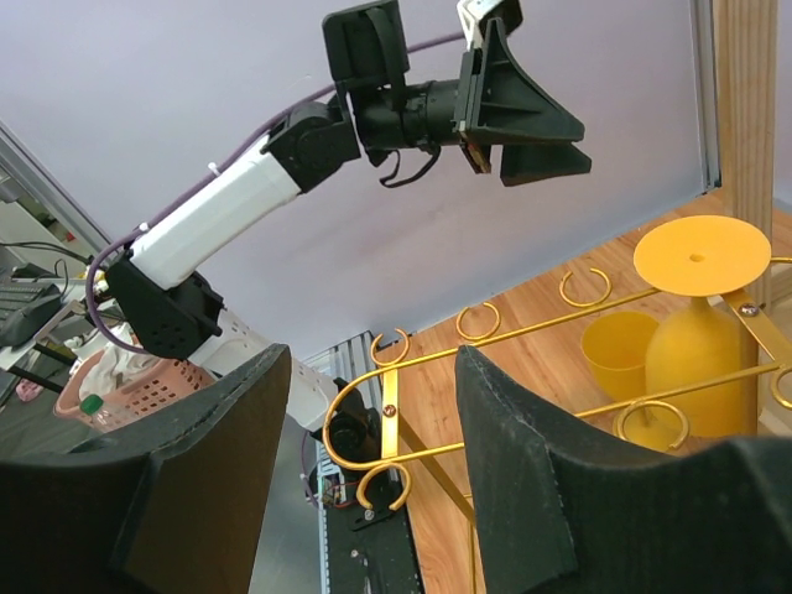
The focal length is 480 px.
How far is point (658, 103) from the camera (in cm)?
81.8
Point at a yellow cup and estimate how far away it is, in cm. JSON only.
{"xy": [614, 343], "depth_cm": 53.7}
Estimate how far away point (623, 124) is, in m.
0.829
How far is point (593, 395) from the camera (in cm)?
65.7
